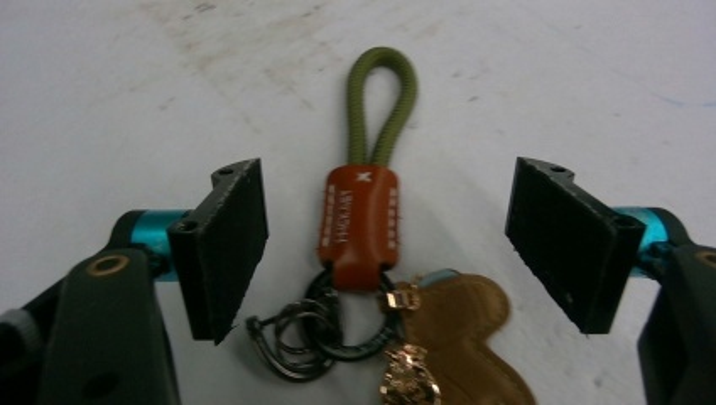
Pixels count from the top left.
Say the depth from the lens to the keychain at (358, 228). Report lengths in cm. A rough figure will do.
11 cm

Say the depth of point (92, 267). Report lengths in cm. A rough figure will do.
6 cm

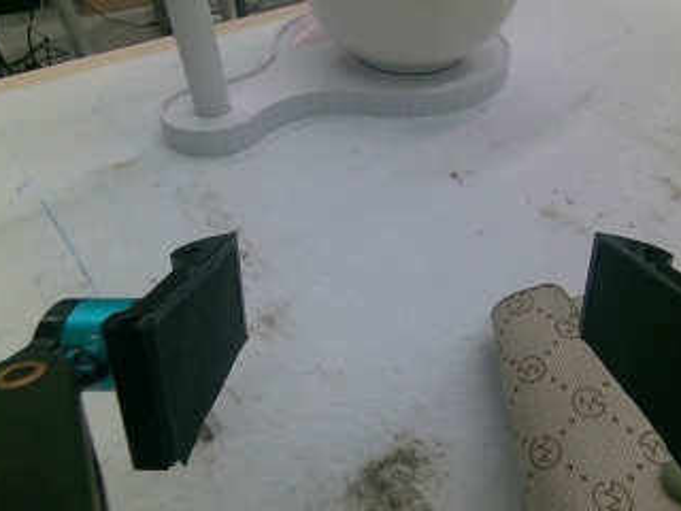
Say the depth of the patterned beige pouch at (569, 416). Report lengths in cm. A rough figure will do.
12 cm

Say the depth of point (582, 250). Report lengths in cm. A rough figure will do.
20 cm

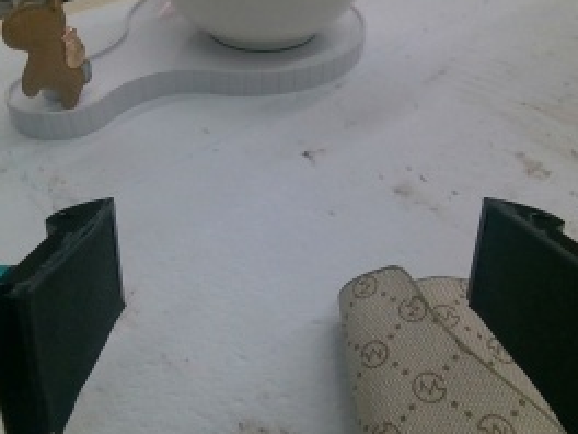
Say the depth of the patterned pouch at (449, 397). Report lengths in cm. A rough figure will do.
13 cm

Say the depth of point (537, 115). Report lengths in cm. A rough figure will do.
30 cm

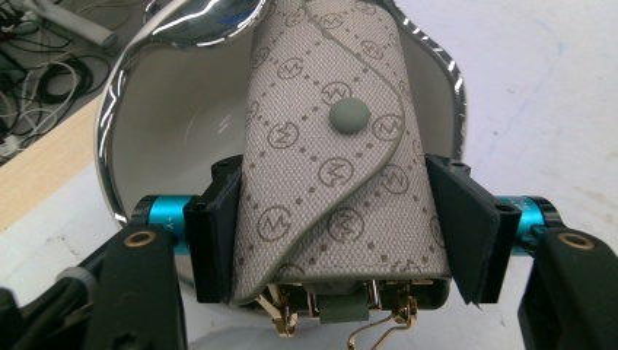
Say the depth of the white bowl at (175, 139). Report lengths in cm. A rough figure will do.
14 cm

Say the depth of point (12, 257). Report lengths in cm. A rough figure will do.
20 cm

